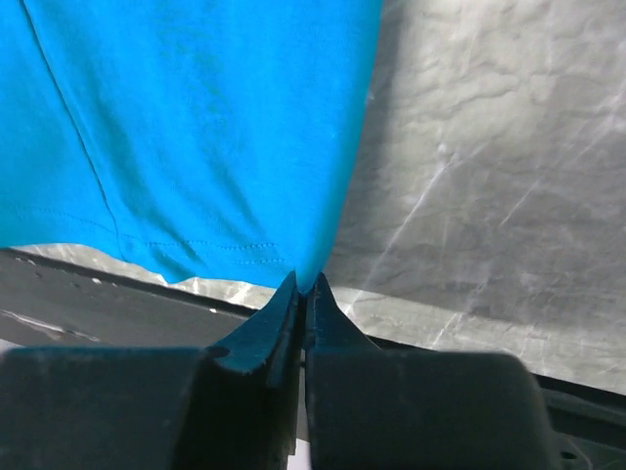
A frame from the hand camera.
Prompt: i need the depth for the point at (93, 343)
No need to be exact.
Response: 27 centimetres

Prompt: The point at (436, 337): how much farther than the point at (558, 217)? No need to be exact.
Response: 5 centimetres

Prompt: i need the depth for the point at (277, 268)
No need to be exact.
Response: 15 centimetres

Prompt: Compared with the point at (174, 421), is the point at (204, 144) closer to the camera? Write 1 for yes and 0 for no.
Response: 0

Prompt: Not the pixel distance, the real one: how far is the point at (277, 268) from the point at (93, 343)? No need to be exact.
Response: 19 centimetres

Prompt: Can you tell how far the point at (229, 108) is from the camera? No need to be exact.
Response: 12 centimetres

